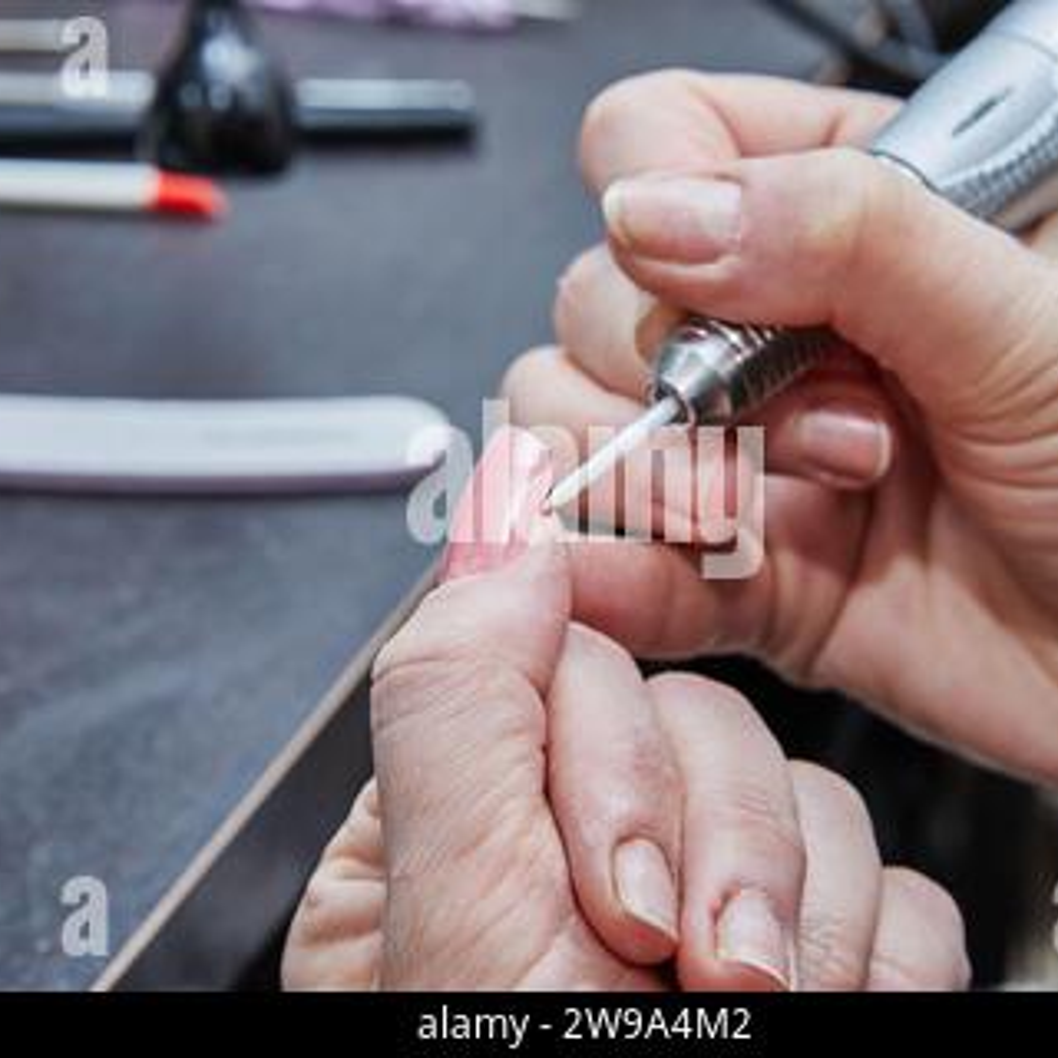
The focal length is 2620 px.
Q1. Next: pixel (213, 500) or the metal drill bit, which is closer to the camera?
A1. The metal drill bit

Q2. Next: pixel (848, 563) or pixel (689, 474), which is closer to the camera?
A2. Pixel (689, 474)

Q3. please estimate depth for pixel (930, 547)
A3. 39.4 centimeters

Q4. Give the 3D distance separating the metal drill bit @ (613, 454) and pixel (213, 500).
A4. 9.1 centimeters

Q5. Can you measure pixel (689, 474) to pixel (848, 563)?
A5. 6.6 centimeters

